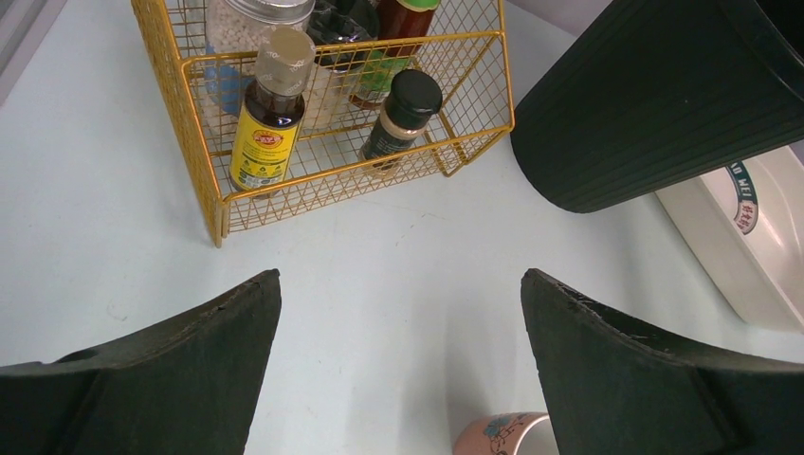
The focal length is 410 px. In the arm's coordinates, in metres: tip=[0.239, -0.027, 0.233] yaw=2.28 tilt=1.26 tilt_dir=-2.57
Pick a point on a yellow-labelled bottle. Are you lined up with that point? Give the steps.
Yellow-labelled bottle: pixel (272, 111)
Where the gripper would land if it went straight down: (301, 339)
Error right in the image ≈ -0.050 m
Error up in the image ≈ 0.118 m
Image right, in the arm's axes = (cos(yaw), sin(yaw)) = (cos(2.28), sin(2.28)) = (-0.651, 0.759)
Image up, in the arm's axes = (-sin(yaw), cos(yaw)) = (-0.759, -0.651)
Move = error right × image right + error up × image up = -0.050 × (-0.651, 0.759) + 0.118 × (-0.759, -0.651) = (-0.057, -0.115) m
Target = tip + move = (0.239, -0.027) + (-0.057, -0.115) = (0.182, -0.142) m
Length of the move = √((-0.057)² + (-0.115)²) = 0.128 m
Lined up (within 0.02 m)? 0.128 ≥ 0.02, so no
